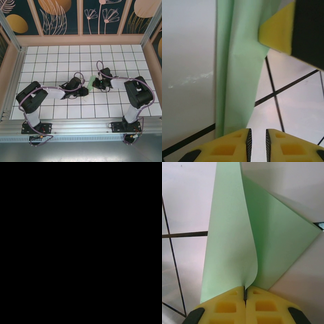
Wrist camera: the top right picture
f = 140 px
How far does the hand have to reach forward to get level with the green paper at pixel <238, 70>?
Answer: ~3.3 cm
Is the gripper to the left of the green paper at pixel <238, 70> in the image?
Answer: no
